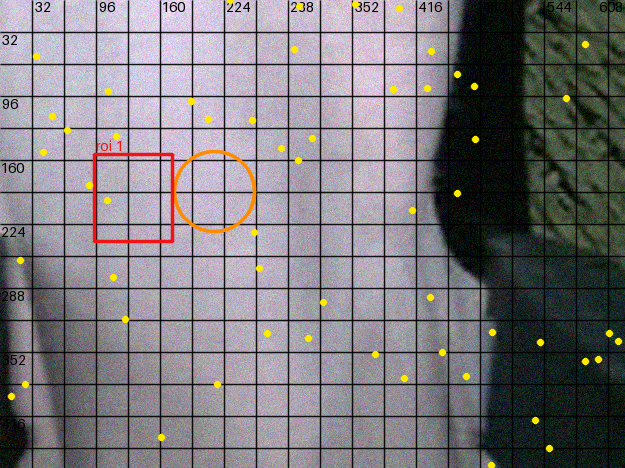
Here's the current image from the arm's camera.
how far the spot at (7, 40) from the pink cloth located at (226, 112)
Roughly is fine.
~20 millimetres
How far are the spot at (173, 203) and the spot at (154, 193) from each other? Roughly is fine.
It comes to 2 millimetres.
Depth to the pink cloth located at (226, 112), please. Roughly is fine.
I'd say 85 millimetres.
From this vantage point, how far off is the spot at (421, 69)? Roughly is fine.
The camera is 95 millimetres from the spot at (421, 69).
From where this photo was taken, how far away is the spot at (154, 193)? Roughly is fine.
It's 85 millimetres away.
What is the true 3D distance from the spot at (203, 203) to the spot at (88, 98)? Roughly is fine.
About 13 millimetres, straight-line.
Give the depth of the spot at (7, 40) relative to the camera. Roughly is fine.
About 87 millimetres from the camera.
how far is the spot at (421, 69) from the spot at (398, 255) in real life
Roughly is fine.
Roughly 17 millimetres in a straight line.
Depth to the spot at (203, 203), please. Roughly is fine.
I'd estimate 85 millimetres.
